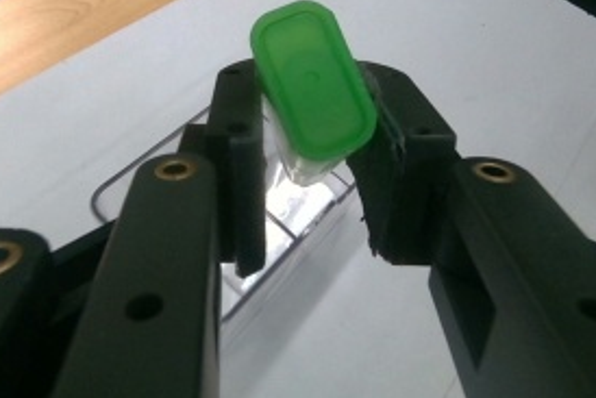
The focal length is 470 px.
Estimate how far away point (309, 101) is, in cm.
9.4
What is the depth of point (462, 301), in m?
0.080
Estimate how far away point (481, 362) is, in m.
0.068
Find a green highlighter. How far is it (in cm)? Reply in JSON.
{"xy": [316, 94], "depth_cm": 9.4}
